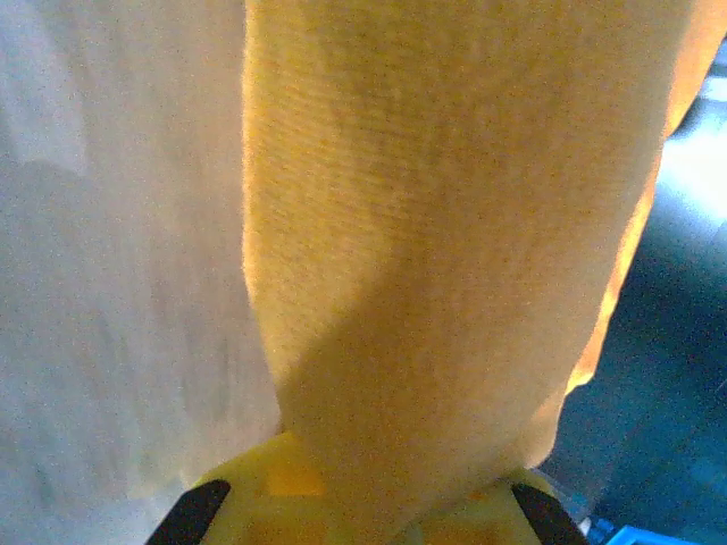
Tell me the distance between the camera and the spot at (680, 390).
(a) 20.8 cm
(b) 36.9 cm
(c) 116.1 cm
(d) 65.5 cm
(b)
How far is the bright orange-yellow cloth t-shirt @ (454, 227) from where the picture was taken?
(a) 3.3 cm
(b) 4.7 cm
(b)
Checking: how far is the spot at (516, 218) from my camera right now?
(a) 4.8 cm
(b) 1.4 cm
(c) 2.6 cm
(a)
